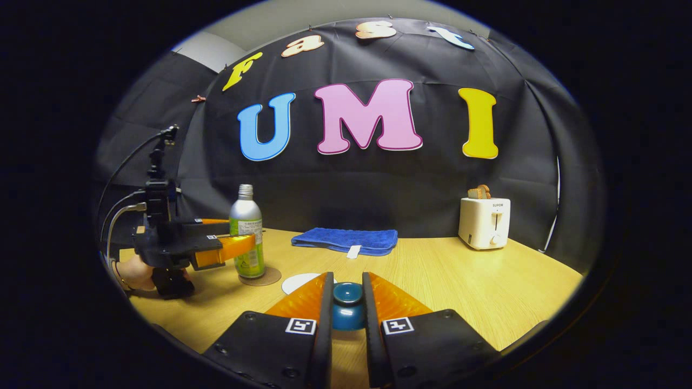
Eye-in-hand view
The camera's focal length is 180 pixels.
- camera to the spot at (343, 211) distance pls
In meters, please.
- Approximately 0.645 meters.
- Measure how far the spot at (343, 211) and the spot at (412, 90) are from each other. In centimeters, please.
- My estimate is 56.5 centimeters.
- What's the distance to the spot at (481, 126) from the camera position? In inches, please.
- The depth is 15.3 inches.
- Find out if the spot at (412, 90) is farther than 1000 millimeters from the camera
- no
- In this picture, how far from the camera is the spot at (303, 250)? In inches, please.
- Roughly 20.1 inches.
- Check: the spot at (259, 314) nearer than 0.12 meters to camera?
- yes
